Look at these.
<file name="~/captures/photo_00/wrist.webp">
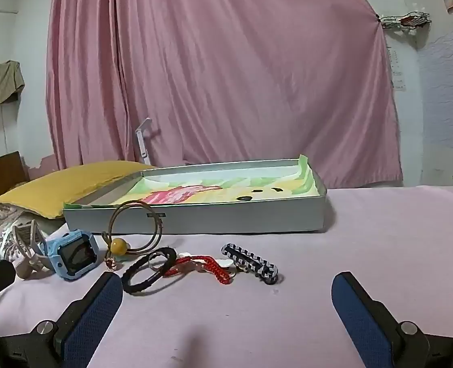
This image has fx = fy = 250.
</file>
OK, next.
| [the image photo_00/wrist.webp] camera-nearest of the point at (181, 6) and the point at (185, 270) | the point at (185, 270) |
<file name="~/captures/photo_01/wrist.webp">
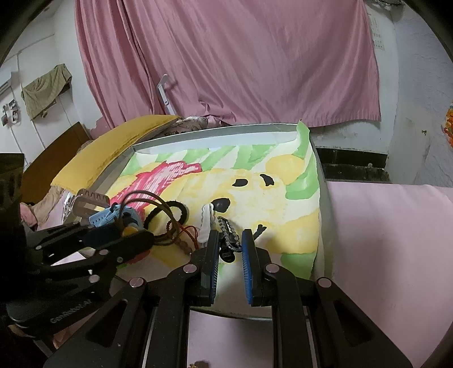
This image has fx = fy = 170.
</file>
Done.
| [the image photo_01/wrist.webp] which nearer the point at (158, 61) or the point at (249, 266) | the point at (249, 266) |
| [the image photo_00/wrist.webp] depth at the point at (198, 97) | 1.4 metres |
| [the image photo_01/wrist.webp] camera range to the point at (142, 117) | 0.8 metres |
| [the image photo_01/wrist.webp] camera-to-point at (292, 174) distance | 0.2 metres |
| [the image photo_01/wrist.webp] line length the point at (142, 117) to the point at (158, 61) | 0.7 metres |
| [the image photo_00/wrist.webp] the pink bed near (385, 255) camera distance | 0.2 metres |
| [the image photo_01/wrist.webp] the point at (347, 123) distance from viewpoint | 1.0 metres |
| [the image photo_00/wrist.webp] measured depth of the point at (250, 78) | 1.3 metres |
